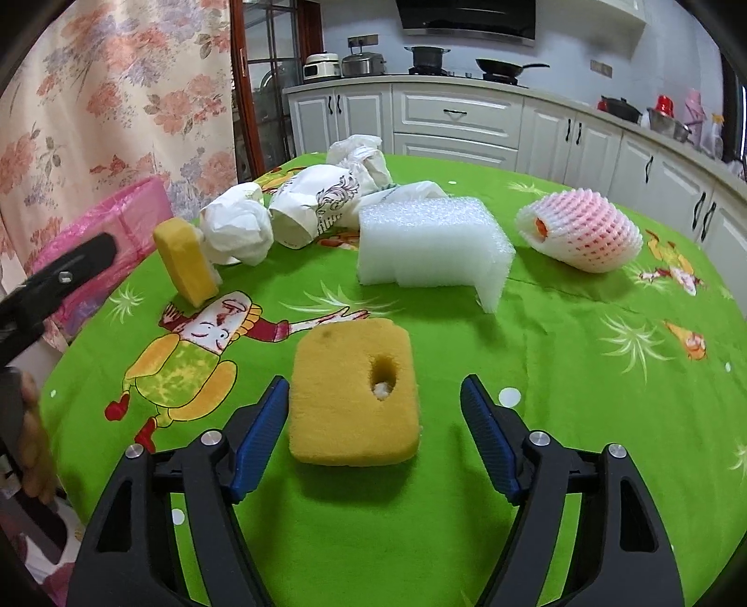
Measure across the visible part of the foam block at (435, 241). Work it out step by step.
True span ≈ 5.9 cm
Edge pixels: (425, 286), (445, 198)
Apparent span = √((445 - 425)² + (286 - 198)²) = 90 px
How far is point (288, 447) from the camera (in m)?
0.122
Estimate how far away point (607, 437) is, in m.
0.104
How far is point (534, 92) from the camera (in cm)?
98.2
